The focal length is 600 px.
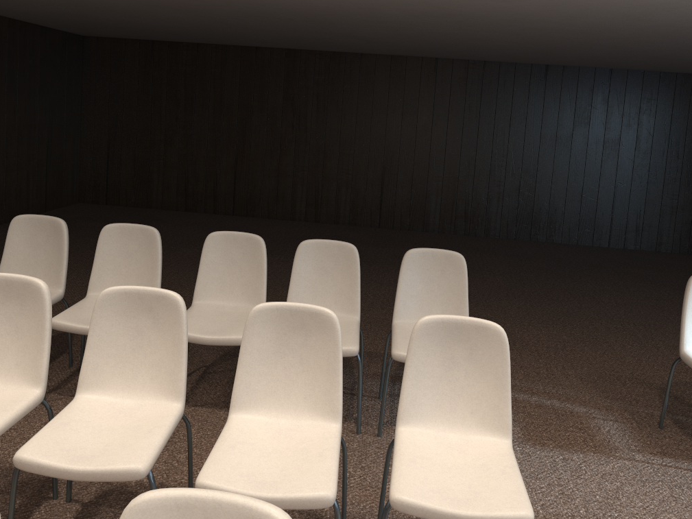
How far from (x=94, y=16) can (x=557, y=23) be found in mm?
4696

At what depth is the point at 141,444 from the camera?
2.19 meters

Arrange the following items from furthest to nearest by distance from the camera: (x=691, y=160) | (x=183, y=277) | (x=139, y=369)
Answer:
(x=691, y=160)
(x=183, y=277)
(x=139, y=369)

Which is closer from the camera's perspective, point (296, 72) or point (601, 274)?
point (601, 274)

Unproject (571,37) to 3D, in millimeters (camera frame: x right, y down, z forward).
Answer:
(2068, -2016, 5255)

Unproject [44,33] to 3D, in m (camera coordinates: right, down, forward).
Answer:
(-3.91, -2.91, 7.45)

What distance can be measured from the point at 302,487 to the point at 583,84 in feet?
24.5

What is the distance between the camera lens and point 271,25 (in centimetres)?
586

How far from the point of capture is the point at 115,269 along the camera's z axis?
11.9 feet

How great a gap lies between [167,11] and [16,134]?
310 cm

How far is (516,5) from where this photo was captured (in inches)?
156

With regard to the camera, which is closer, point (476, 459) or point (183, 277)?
point (476, 459)

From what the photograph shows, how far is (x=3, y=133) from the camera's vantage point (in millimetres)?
7005

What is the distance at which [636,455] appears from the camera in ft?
10.7

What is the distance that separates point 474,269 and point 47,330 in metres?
4.98

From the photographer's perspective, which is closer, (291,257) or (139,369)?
(139,369)

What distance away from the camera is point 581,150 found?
8.15m

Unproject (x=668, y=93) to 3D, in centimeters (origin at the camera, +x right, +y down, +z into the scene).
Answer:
(436, -223, 787)

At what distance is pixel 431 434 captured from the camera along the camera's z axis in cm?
239

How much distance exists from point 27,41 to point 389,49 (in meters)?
4.50

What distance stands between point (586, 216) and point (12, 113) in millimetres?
7586

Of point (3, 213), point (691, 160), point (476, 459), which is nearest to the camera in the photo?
point (476, 459)

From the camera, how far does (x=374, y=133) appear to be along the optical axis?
8335 mm
